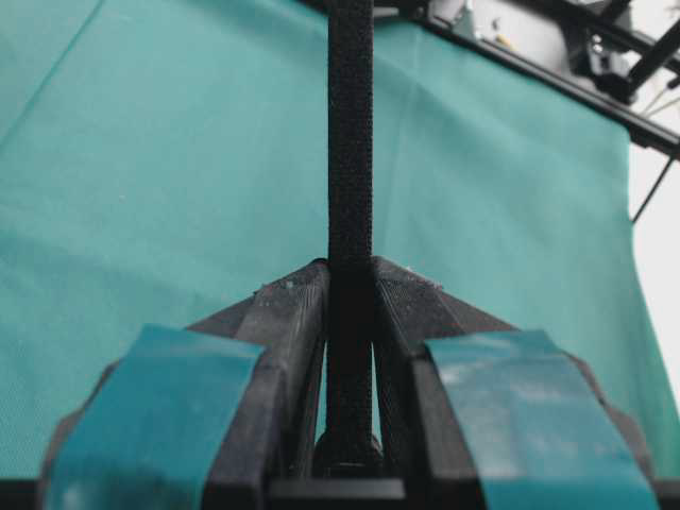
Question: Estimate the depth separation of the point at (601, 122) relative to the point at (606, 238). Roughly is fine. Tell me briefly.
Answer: By about 12 cm.

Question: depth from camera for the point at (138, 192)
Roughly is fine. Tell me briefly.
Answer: Its depth is about 41 cm.

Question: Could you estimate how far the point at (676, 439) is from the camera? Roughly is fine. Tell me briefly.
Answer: It's 47 cm away.

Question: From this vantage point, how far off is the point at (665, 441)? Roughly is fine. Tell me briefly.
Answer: 47 cm.

